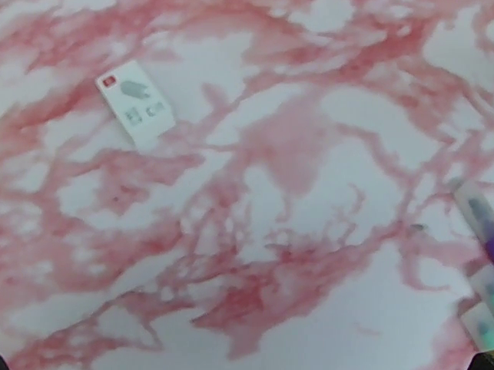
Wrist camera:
Which object lies further away from the lens, the green pen at (489, 285) or the small white card?
Options: the small white card | the green pen
the small white card
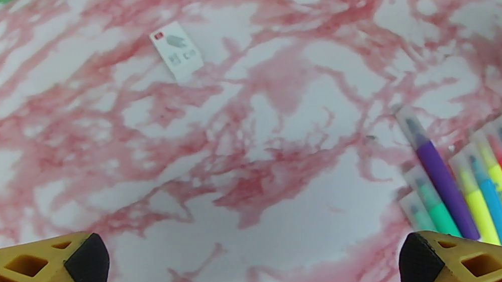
Which object lies further away from the lens, the yellow pen at (496, 172) or the small white card?
Options: the small white card | the yellow pen
the small white card
